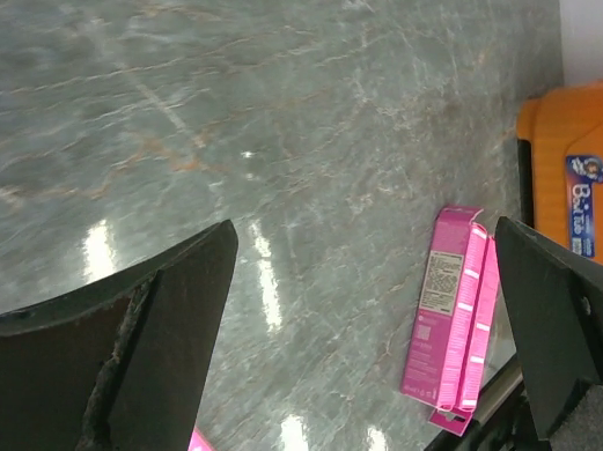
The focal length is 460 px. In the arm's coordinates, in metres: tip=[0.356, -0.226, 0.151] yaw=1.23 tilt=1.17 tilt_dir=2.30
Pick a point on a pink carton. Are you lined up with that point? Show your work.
Pink carton: pixel (431, 381)
Going straight down, the gripper lands at: (171, 220)
Error right in the picture ≈ 0.214 m
Error up in the picture ≈ -0.143 m
Picture right, in the arm's axes = (cos(yaw), sin(yaw)) = (cos(1.23), sin(1.23)) = (0.334, 0.942)
Picture up, in the arm's axes = (-sin(yaw), cos(yaw)) = (-0.942, 0.334)
Move = error right * picture right + error up * picture up = 0.214 * (0.334, 0.942) + (-0.143) * (-0.942, 0.334) = (0.206, 0.154) m
Goal = tip + move = (0.356, -0.226) + (0.206, 0.154) = (0.562, -0.072) m
Distance to move = sqrt(0.206^2 + 0.154^2) = 0.257 m
Lined up (within 0.02 m)? 0.257 >= 0.02, so no
